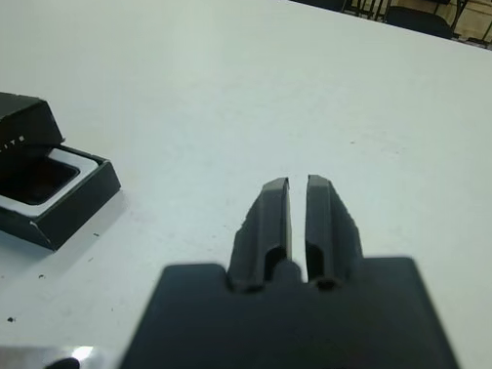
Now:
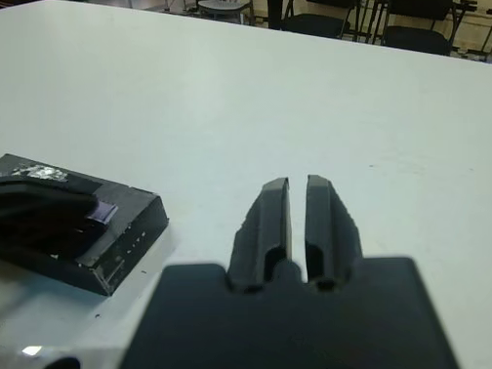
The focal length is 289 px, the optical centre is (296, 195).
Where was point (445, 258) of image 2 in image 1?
[413, 236]
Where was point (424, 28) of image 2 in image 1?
[427, 11]
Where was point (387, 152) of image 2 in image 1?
[369, 128]
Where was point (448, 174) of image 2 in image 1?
[428, 154]
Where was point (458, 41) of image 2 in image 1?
[459, 28]
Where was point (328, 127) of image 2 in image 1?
[312, 98]
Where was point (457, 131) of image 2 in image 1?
[444, 113]
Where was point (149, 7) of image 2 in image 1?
out of view
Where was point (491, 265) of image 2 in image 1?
[459, 245]
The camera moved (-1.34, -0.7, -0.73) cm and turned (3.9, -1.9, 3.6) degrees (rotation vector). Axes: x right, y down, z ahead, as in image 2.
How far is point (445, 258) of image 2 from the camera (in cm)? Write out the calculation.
Same point in image 1: (413, 236)
Lens distortion: small
With the camera's turn undone = (413, 236) rotated by (-3.9, 1.9, -3.6) degrees = (429, 249)
Parallax in x = 429 - 445 = -16 px
Pixels from centre = 429 - 296 = 133 px
Depth = (focal length * move right - pixels from centre * move ahead) / parallax = (289 * (-1.34) - 133 * (-0.73)) / (-16) = (-387.26 - (-97.09)) / (-16) = -290.17 / (-16) = 18.1 cm
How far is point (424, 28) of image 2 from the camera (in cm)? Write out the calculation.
Same point in image 1: (427, 11)
Lens distortion: small
With the camera's turn undone = (427, 11) rotated by (-3.9, 1.9, -3.6) degrees = (422, 27)
Parallax in x = 422 - 424 = -2 px, too small to triangulate
Depth ≈ 230.3 cm
